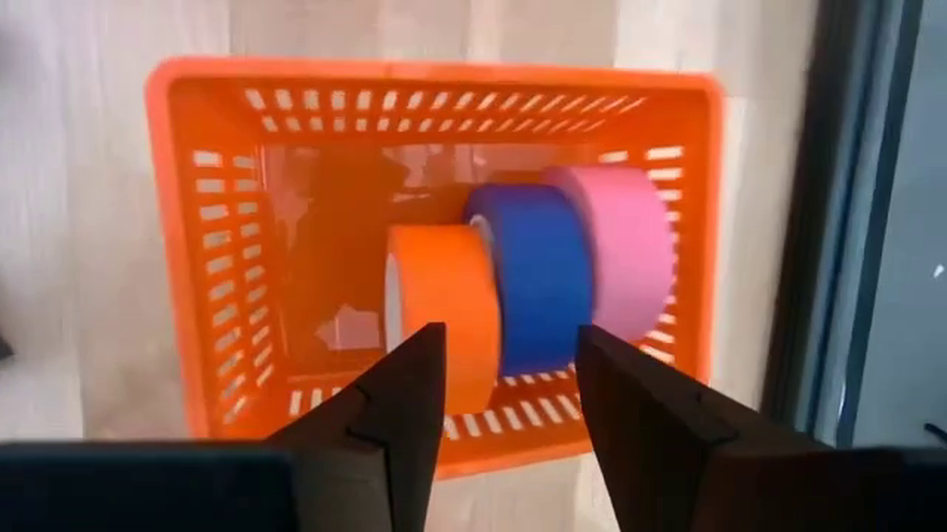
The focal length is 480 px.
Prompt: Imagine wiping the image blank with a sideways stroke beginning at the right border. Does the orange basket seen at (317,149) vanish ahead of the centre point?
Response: no

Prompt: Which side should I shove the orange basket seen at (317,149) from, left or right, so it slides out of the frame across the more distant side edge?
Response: left

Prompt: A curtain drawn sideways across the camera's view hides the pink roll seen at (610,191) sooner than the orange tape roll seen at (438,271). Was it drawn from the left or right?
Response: right

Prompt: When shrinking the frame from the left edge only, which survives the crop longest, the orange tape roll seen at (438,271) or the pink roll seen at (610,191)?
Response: the pink roll

